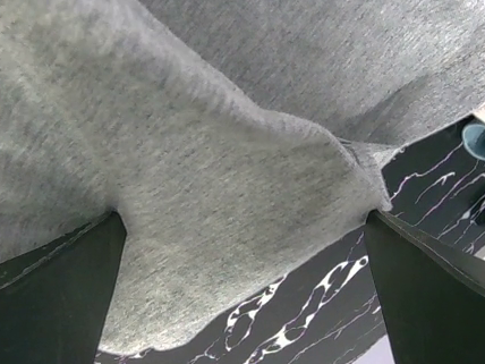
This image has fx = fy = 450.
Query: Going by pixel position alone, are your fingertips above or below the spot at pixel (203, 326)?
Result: above
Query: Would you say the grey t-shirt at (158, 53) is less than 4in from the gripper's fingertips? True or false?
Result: true
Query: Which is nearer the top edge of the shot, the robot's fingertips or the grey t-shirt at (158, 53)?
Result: the grey t-shirt at (158, 53)
